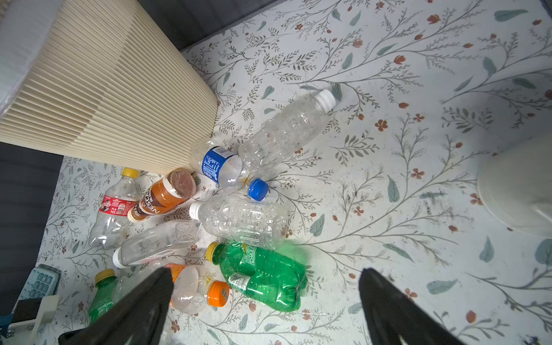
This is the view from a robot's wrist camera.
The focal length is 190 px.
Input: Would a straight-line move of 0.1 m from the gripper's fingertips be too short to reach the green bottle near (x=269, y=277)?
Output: yes
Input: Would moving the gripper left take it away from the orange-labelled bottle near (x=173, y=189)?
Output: no
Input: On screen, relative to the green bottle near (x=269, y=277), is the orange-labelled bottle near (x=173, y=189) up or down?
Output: up
